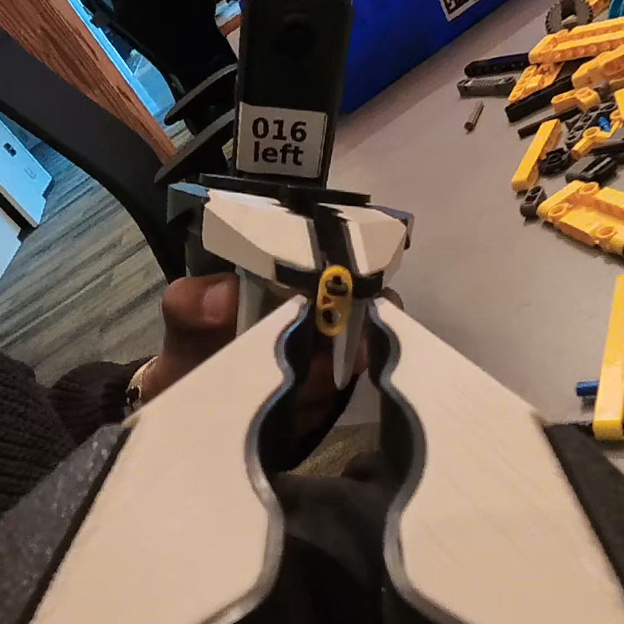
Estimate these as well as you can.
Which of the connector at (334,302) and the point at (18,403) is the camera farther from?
point at (18,403)

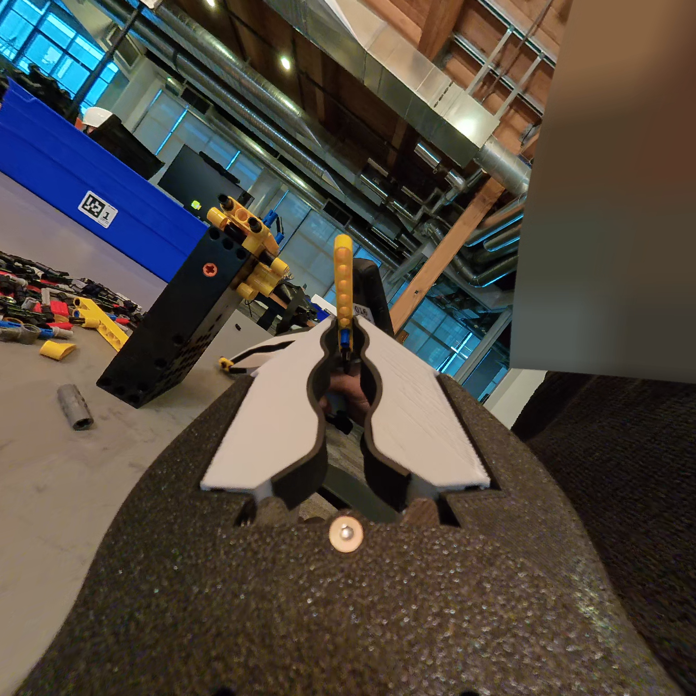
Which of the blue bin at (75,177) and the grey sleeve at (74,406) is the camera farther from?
blue bin

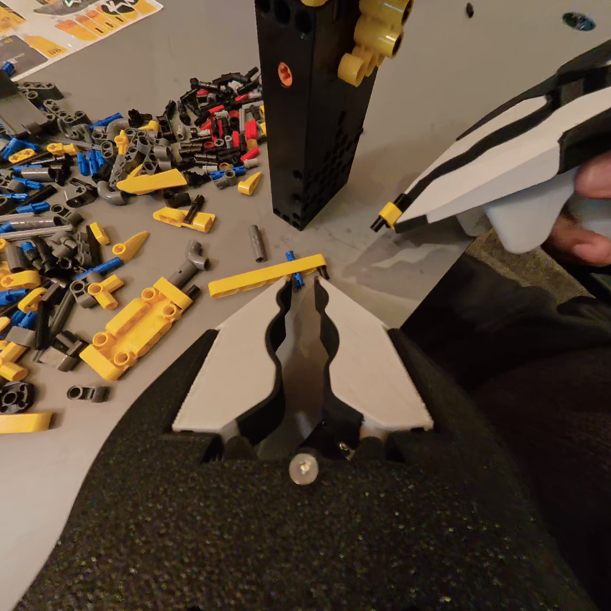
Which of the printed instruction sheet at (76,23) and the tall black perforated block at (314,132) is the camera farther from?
printed instruction sheet

